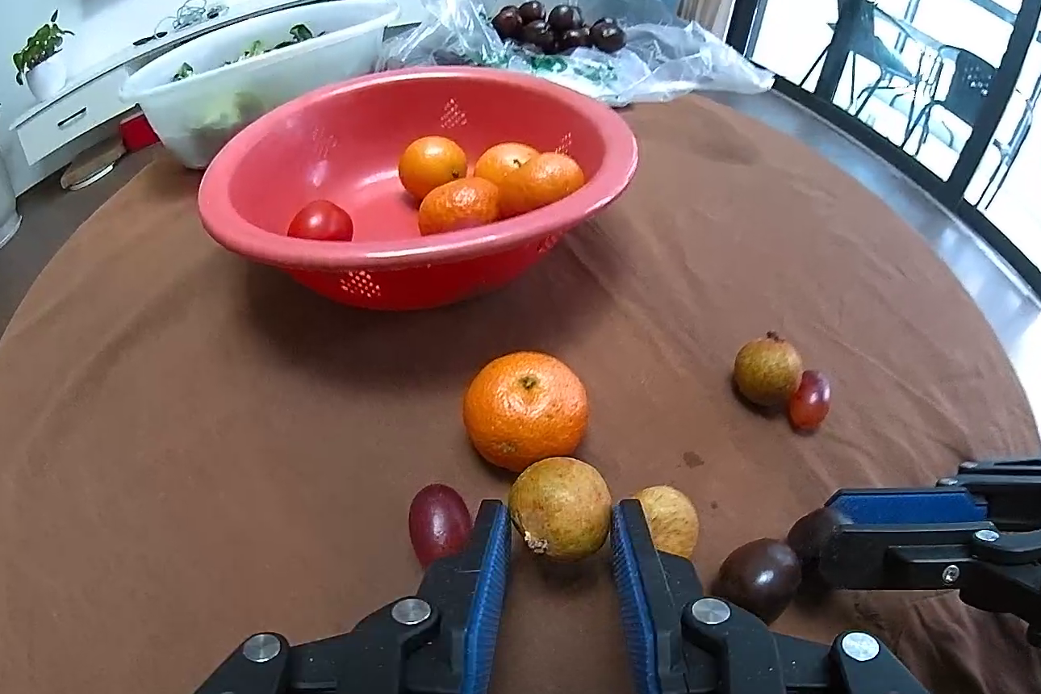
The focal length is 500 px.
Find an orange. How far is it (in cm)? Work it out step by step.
Pixel: (527, 406)
Edge pixels: (465, 428), (584, 390)
Size in the image = sqrt((584 - 465)**2 + (428 - 390)**2) = 125 px
Physical size ~ 3.9 cm
Distance from the camera = focal length * physical size / size in the image = 500 * 3.9 / 125 = 15.6 cm
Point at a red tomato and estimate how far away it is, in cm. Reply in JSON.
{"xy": [321, 220], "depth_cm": 19.5}
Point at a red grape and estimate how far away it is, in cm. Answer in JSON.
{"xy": [809, 406], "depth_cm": 18.0}
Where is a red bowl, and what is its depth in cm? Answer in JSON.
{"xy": [334, 144], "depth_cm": 23.8}
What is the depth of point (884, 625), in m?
0.136
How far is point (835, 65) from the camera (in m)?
1.840
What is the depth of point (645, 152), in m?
0.319
